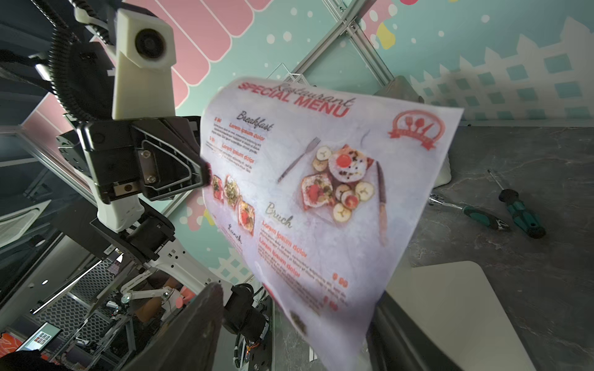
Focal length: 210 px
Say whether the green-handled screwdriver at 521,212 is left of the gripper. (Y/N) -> N
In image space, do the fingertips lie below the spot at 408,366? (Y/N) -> N
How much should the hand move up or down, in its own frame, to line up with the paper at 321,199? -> Up by 4.1 cm
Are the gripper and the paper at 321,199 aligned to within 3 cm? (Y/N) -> N
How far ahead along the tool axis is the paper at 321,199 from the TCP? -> About 1.4 cm
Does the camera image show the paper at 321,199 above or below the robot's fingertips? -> Above
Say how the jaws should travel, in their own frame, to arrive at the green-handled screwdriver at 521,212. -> Right by 33.1 cm / down by 8.6 cm / forward by 19.0 cm
